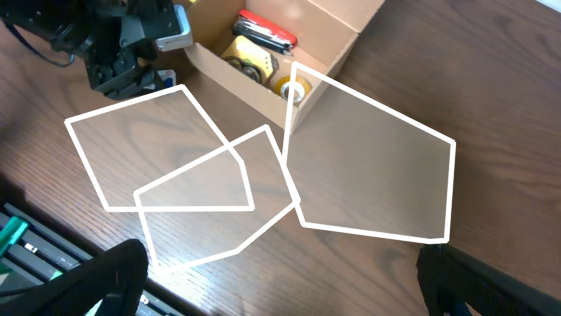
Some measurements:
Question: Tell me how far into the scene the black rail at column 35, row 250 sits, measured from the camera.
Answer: 14.0 inches

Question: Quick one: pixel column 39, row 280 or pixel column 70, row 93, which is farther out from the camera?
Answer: pixel column 70, row 93

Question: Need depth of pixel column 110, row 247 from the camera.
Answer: 14.9 inches

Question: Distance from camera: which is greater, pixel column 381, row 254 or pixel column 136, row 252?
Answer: pixel column 381, row 254

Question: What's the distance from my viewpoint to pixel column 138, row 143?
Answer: 16.2 inches

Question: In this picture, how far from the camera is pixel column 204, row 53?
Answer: 14.4 inches

